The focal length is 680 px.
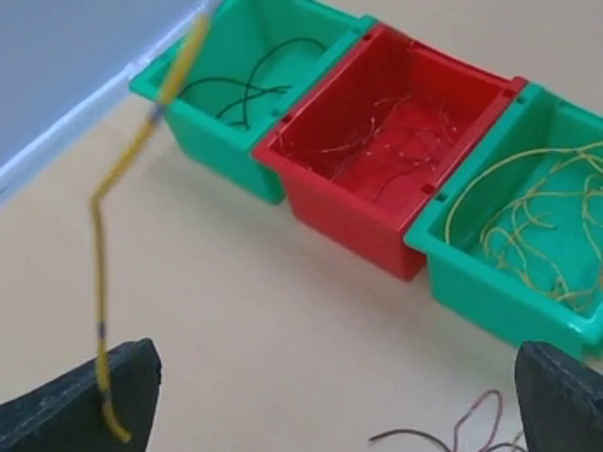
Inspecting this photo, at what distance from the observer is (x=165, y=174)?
55.4cm

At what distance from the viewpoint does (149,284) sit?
0.494 m

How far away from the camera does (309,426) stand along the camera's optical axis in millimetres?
407

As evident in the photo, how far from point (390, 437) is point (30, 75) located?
16.38 inches

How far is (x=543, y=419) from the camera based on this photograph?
0.126m

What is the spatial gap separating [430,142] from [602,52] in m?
0.165

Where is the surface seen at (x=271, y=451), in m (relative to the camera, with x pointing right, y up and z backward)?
(-0.018, -0.136, -0.404)

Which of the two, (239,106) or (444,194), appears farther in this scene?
(239,106)

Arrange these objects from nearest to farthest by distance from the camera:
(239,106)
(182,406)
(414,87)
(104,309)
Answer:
(182,406) < (104,309) < (414,87) < (239,106)

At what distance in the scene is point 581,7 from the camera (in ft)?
1.863

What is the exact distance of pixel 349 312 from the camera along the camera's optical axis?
1.466 ft

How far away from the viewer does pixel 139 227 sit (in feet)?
1.729

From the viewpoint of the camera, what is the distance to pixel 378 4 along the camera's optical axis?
0.623 meters

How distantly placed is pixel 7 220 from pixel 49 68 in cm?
13.4

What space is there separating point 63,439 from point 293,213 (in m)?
0.392

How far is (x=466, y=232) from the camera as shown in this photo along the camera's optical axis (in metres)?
0.429

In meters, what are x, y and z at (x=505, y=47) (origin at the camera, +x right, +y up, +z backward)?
(0.169, 0.147, -0.559)

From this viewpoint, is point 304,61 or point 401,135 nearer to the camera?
point 401,135

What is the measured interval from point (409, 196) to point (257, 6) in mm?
202

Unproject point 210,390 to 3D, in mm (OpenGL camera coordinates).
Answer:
(-58, -106, -436)

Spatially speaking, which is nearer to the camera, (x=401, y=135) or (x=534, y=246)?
(x=534, y=246)

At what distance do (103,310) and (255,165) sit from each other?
0.479ft

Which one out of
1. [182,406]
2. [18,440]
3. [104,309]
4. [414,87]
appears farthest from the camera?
[414,87]
